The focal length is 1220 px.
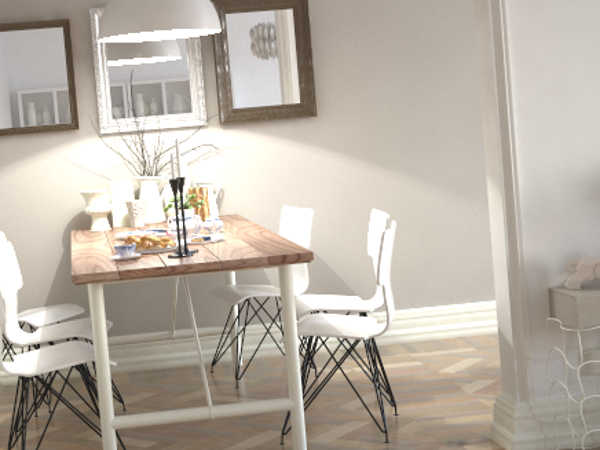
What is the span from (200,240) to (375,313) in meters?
1.76

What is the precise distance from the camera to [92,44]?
604 cm

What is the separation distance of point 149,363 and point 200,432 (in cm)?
137

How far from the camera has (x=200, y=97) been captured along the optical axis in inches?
243

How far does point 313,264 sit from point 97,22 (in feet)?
5.47

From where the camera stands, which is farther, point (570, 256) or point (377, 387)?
point (377, 387)

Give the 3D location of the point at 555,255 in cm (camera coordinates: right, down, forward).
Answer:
(88, 10, 434)

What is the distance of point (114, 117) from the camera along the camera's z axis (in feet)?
20.1

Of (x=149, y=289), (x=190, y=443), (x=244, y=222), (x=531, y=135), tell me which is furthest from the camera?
(x=149, y=289)

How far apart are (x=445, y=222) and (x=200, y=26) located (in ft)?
6.75

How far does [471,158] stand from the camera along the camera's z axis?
21.3ft

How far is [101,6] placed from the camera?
607cm

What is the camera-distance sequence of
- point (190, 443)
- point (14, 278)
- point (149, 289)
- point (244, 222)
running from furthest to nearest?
1. point (149, 289)
2. point (244, 222)
3. point (14, 278)
4. point (190, 443)

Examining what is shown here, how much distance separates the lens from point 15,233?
6075mm

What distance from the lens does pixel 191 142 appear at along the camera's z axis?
6.21 meters

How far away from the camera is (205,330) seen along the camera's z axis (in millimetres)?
6123

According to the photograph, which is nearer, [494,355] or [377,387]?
[377,387]

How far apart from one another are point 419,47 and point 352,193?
32.8 inches

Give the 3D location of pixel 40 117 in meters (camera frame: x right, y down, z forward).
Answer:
(-1.30, -0.54, 6.04)

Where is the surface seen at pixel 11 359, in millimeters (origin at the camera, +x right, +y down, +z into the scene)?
(-1381, 647, 5786)

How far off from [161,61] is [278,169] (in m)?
0.82

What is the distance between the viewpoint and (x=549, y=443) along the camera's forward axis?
171 inches

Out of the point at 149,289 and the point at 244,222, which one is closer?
the point at 244,222
